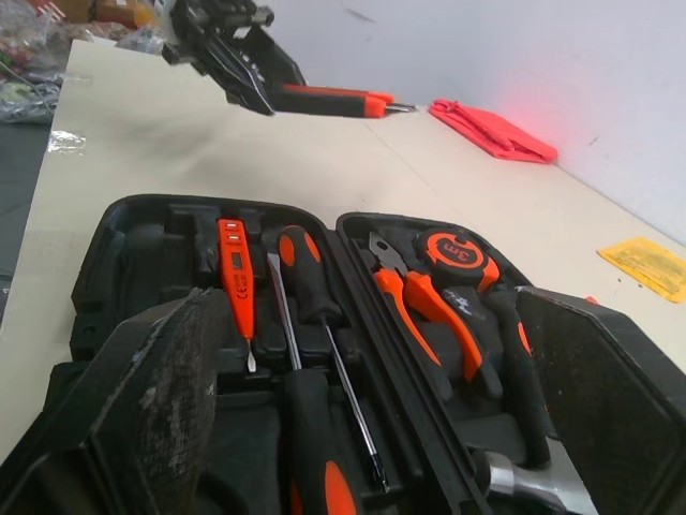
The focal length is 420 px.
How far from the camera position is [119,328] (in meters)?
0.069

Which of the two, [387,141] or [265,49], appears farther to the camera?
[387,141]

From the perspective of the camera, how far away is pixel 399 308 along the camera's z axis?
0.840ft

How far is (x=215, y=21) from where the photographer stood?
11.59 inches

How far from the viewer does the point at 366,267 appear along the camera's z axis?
272mm

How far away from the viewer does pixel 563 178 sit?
72.2cm

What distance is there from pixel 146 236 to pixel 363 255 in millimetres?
144

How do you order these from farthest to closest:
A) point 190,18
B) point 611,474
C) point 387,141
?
1. point 387,141
2. point 190,18
3. point 611,474

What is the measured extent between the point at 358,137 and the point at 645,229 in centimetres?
44.9

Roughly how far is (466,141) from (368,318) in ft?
1.950

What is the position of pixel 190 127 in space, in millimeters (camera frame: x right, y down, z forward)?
(-163, -140, 454)

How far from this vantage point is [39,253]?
0.250 meters

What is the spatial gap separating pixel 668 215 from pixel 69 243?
75.5 centimetres

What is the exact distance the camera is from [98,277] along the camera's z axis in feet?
0.698

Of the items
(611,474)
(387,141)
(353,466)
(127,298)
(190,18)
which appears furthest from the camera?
(387,141)

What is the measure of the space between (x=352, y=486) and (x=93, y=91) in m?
0.493

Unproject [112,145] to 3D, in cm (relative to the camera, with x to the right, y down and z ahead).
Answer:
(-20.7, -10.1, 37.9)

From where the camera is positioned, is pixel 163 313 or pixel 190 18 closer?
pixel 163 313

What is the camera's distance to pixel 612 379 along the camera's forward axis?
0.065 meters

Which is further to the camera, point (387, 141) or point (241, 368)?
point (387, 141)

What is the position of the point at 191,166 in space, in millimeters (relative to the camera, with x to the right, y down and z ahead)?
(-137, -82, 385)

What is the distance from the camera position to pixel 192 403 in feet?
0.245

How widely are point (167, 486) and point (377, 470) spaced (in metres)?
0.129
